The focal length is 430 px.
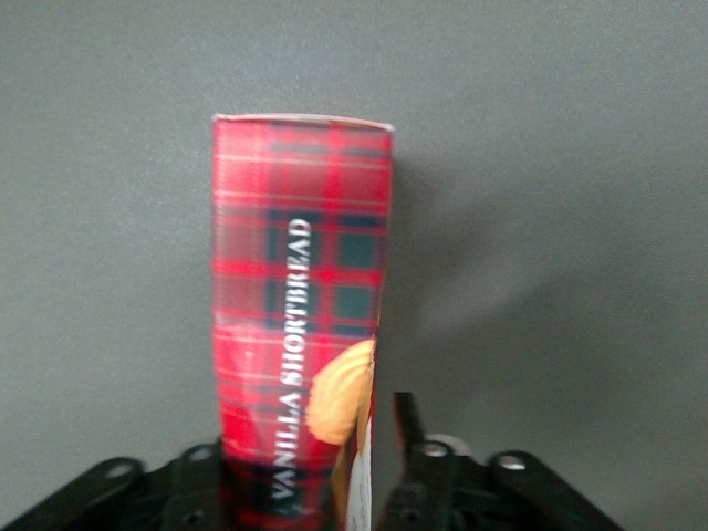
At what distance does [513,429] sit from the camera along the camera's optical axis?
0.209m

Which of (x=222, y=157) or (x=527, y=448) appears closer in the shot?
(x=222, y=157)

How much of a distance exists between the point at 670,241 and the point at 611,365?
6.2 cm

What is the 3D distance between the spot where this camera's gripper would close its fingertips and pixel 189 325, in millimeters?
85

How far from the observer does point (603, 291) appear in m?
0.195

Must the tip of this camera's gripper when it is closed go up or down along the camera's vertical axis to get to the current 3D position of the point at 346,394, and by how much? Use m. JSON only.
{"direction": "up", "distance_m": 0.023}

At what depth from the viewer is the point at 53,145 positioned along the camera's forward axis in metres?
0.195

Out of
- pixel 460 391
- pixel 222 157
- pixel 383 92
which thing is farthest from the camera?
pixel 460 391

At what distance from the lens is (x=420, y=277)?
0.198 meters

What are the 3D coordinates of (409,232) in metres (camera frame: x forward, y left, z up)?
(0.194, -0.024, 0.017)

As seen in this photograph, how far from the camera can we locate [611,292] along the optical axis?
0.195 m

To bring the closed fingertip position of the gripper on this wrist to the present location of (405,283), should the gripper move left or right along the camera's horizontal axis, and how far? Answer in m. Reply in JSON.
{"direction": "right", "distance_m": 0.034}

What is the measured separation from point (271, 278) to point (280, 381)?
0.080 ft

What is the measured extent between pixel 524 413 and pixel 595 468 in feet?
0.152

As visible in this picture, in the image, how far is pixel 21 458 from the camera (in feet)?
0.733

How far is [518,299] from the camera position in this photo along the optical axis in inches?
7.77

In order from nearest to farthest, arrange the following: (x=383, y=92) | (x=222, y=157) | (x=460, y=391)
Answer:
1. (x=222, y=157)
2. (x=383, y=92)
3. (x=460, y=391)

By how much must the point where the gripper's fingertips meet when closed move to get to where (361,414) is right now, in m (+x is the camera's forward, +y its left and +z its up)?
(-0.055, -0.013, 0.016)

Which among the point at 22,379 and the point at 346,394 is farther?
the point at 22,379

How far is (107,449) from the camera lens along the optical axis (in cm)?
22.0

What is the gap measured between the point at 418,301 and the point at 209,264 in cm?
9.9

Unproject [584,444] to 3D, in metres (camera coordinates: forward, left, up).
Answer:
(0.208, -0.111, -0.084)

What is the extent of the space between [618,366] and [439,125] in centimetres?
14.0

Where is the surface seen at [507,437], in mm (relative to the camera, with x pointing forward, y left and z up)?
(209, -74, -82)

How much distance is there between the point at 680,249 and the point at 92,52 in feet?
0.900

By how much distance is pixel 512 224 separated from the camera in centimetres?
19.2

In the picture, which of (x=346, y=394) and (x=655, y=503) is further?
(x=655, y=503)
